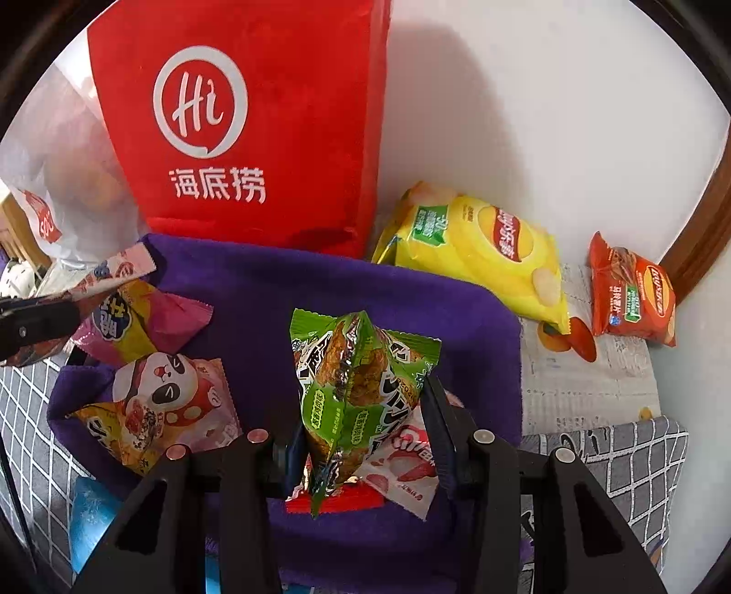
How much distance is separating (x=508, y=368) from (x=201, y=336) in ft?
0.738

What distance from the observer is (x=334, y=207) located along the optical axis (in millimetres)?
172

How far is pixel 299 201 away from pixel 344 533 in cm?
21.0

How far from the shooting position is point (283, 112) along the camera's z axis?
0.120 metres

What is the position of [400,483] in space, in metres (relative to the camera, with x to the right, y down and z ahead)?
(0.016, 0.094, 0.132)

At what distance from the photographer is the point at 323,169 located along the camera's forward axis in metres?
0.150

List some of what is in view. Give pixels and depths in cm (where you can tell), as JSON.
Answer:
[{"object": "green snack packet", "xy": [361, 389]}, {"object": "orange-red packet", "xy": [631, 293]}, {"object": "panda packet", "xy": [169, 398], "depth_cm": 10.7}, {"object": "yellow chips bag", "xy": [480, 247], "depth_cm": 21.5}]

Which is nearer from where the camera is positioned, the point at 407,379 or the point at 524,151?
the point at 407,379

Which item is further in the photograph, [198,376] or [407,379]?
[198,376]

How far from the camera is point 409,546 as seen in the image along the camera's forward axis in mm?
123

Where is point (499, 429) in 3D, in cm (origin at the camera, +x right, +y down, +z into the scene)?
(7.5, 6.9, 14.2)

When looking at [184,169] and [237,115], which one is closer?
[237,115]

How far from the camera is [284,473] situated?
0.067 metres

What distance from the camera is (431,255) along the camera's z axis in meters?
0.209

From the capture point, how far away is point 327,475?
7.4cm

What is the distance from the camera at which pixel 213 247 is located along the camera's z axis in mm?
206

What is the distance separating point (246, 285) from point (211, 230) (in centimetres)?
5.8

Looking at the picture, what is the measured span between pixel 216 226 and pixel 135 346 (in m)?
0.116
